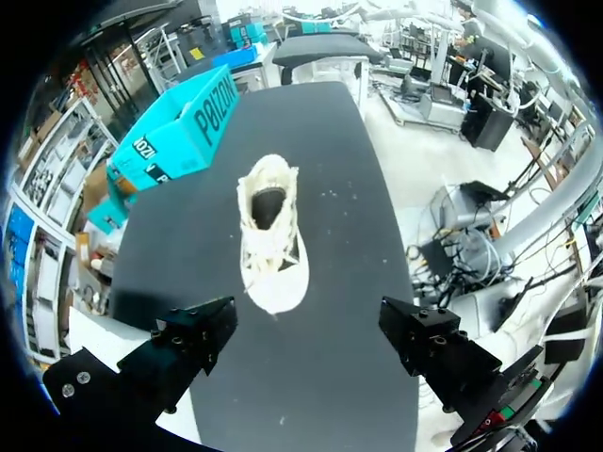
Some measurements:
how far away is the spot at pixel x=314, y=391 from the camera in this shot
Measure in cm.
21.5
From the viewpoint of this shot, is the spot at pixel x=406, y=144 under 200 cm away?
yes
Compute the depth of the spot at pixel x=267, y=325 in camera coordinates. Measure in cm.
26.6
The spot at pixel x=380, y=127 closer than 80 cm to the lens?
no
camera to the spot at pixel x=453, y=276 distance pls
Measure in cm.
80.3
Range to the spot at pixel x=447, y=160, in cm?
130.1
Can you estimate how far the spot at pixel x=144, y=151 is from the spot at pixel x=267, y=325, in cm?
46.7
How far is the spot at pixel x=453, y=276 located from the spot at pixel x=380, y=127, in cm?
135.8
